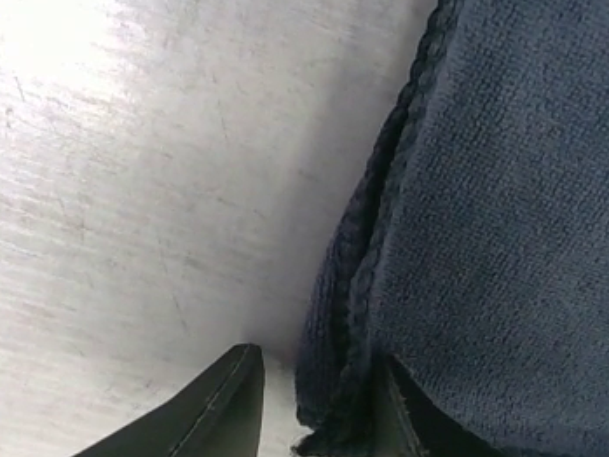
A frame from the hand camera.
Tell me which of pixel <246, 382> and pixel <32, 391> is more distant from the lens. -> pixel <32, 391>
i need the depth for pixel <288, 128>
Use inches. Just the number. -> 5
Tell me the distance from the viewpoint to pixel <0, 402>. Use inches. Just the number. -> 6
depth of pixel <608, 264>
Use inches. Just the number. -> 5
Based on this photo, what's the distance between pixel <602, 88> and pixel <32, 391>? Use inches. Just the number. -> 5
